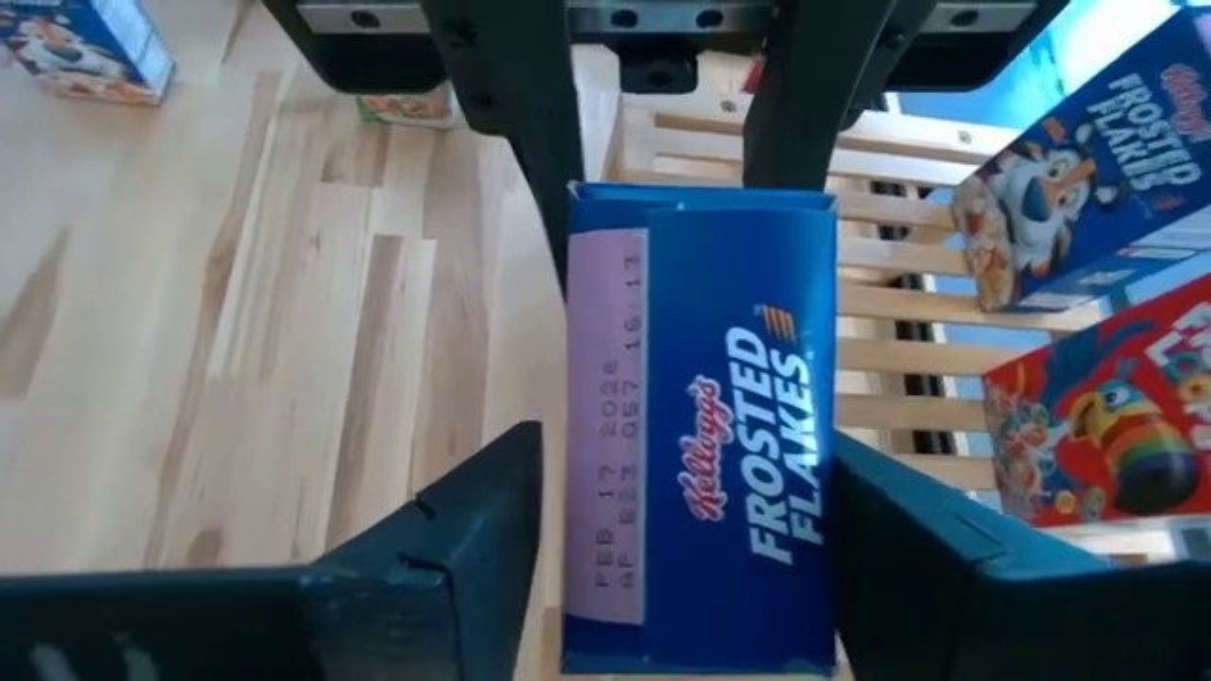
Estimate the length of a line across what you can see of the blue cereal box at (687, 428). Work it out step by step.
True span ≈ 3.6 cm
Edges: (570, 428), (829, 430)
Span in the image = √((829 − 570)² + (430 − 428)²) = 259 px
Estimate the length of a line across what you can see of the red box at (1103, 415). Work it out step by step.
True span ≈ 7.1 cm
Edges: (1096, 326), (1112, 518)
Span in the image = √((1112 − 1096)² + (518 − 326)²) = 193 px
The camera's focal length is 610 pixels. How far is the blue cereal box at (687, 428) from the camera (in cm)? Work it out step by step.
Distance = focal length × true span / span in the image = 610 × 3.6 / 259 = 8.5 cm
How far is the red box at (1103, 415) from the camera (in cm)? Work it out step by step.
Distance = focal length × true span / span in the image = 610 × 7.1 / 193 = 22.4 cm
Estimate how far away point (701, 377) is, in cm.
8.5
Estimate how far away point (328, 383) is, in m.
0.400
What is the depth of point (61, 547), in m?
0.341
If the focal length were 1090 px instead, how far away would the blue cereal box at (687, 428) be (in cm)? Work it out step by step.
Distance = focal length × true span / span in the image = 1090 × 3.6 / 259 = 15.2 cm
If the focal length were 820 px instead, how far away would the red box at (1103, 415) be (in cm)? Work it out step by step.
Distance = focal length × true span / span in the image = 820 × 7.1 / 193 = 30.2 cm
